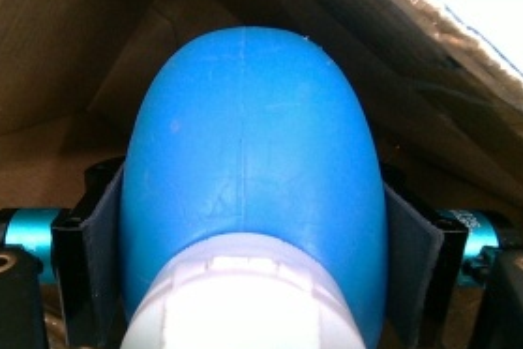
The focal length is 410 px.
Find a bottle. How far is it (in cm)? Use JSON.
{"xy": [252, 224], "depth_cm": 7.5}
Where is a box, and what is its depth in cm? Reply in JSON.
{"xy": [40, 34], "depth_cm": 12.4}
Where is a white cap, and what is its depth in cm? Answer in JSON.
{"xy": [244, 334], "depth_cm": 5.4}
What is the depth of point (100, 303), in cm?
8.2
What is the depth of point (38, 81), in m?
0.147
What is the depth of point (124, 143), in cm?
23.1
